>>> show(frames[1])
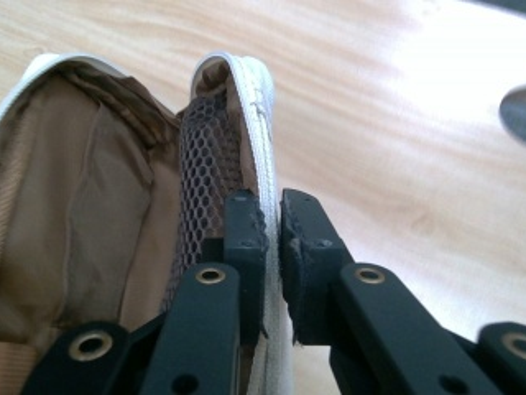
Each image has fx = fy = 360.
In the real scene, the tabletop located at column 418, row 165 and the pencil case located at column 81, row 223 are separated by 195 mm, point to point.
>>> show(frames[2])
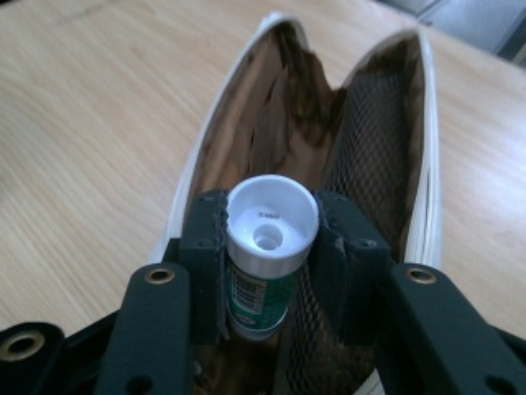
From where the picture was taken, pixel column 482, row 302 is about 223 mm away.
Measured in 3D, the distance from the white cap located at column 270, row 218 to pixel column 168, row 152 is 194 mm.
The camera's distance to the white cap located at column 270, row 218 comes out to 97 mm.
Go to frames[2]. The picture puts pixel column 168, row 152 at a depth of 271 mm.
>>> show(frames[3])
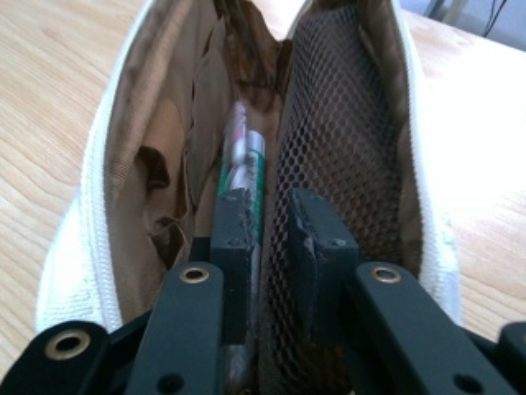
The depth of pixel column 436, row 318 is 58 mm.
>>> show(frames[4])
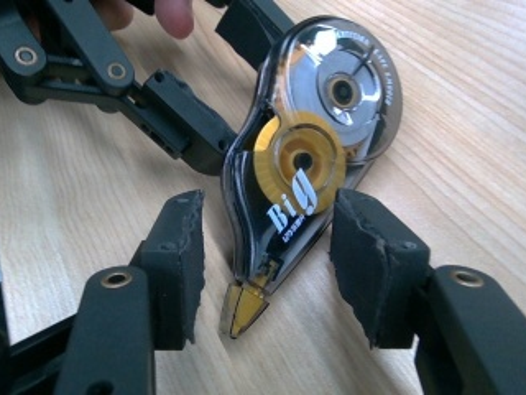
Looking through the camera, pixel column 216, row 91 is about 156 mm away.
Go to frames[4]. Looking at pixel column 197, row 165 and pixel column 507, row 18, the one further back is pixel column 507, row 18.
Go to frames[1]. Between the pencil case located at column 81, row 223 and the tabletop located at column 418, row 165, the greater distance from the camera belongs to the tabletop.
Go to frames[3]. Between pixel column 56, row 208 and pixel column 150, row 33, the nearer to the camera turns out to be pixel column 150, row 33.
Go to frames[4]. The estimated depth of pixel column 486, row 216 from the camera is 114 mm.
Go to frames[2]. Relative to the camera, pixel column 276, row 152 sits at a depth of 249 mm.
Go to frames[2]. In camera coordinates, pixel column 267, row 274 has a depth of 92 mm.
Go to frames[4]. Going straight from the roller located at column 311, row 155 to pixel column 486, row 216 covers 58 mm.
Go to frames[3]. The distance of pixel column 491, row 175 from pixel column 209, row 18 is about 201 mm.
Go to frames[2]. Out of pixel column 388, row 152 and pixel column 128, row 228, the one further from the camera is pixel column 128, row 228.
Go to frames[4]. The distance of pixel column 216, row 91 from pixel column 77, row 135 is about 63 mm.
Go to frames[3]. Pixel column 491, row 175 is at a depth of 241 mm.
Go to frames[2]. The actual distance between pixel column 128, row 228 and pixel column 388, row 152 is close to 166 mm.
